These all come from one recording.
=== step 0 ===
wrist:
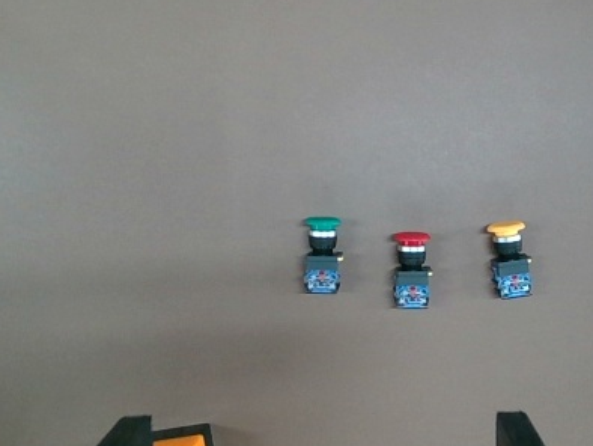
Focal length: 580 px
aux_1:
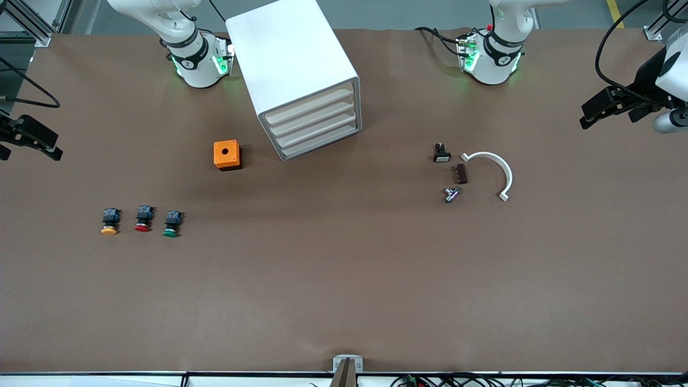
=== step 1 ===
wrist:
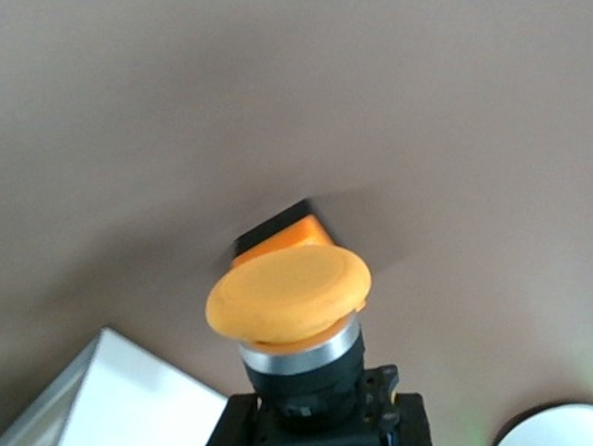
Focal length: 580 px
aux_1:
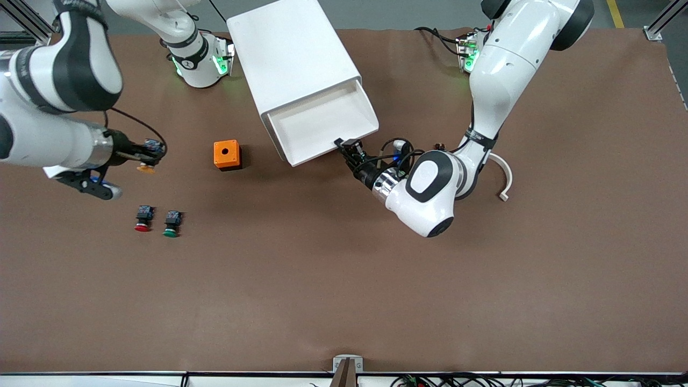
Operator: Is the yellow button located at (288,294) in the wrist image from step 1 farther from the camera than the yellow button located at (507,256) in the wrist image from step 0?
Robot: no
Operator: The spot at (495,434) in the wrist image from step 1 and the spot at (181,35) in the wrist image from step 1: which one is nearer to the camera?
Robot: spot at (181,35) in the wrist image from step 1
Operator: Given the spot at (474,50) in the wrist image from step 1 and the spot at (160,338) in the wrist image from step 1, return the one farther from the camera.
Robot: spot at (160,338) in the wrist image from step 1
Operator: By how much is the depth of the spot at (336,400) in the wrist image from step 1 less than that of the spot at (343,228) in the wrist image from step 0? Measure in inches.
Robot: 19.1
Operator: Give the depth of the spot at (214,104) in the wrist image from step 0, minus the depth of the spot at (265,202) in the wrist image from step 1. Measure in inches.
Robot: 6.1
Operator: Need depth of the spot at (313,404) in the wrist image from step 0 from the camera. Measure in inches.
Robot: 25.2
